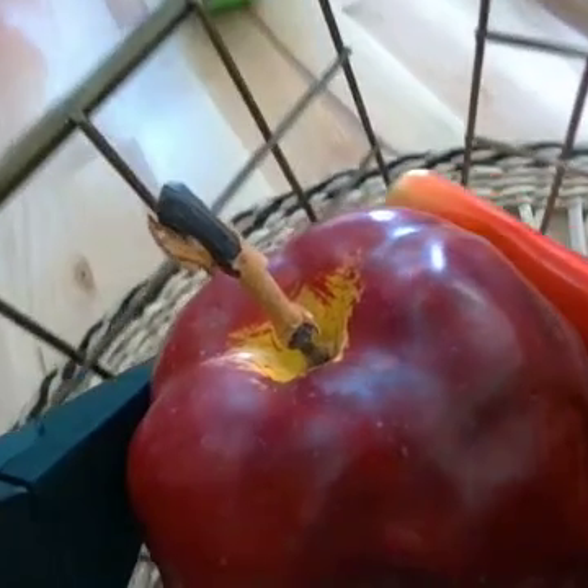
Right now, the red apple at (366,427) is 47 mm from the gripper tips.
